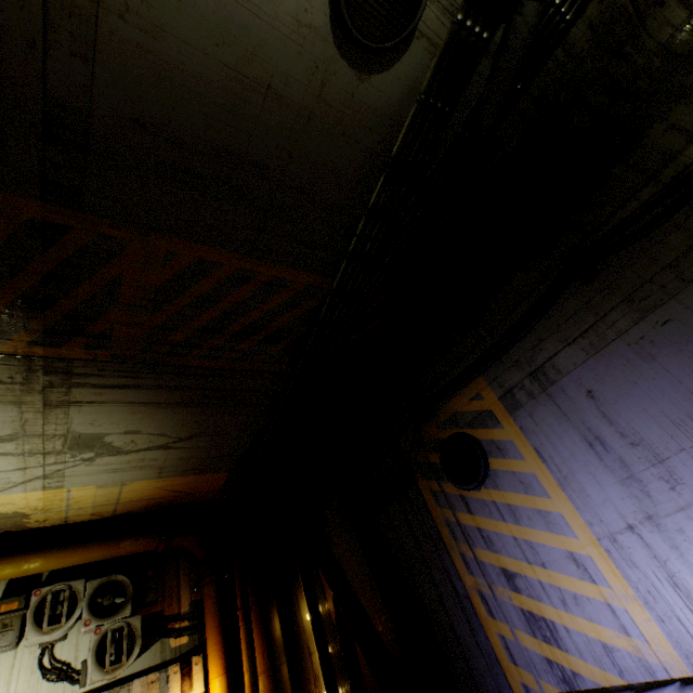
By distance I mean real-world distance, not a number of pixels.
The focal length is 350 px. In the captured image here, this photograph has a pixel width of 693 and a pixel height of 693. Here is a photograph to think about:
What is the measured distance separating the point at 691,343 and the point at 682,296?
48 cm

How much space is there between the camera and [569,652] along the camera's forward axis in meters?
3.90

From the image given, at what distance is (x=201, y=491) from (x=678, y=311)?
31.3 feet

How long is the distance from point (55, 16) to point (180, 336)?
10.5ft

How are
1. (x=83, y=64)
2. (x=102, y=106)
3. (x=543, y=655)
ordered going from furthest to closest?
1. (x=543, y=655)
2. (x=102, y=106)
3. (x=83, y=64)

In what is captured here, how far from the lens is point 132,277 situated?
3875 millimetres

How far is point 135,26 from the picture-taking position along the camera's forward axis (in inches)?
97.3

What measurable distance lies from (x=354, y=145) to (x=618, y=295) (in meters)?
3.34

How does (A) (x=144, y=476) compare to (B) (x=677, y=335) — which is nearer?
(B) (x=677, y=335)

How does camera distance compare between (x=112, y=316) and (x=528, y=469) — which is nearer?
(x=112, y=316)

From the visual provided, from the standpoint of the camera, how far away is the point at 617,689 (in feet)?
9.08

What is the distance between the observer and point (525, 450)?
14.8ft

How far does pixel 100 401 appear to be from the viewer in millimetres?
5152

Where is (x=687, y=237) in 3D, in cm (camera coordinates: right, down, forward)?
(341, -109, 347)

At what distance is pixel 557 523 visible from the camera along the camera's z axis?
13.6ft

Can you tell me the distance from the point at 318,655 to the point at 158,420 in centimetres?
593

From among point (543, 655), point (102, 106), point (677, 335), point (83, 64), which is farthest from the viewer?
point (543, 655)

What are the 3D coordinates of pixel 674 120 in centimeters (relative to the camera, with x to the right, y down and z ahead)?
(345, -238, 365)

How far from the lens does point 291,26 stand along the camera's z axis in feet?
9.00

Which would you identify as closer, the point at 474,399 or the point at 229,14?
the point at 229,14

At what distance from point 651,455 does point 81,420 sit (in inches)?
291

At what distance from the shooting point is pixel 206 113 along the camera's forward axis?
2.98 meters

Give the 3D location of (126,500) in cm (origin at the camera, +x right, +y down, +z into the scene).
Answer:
(-494, 346, 776)
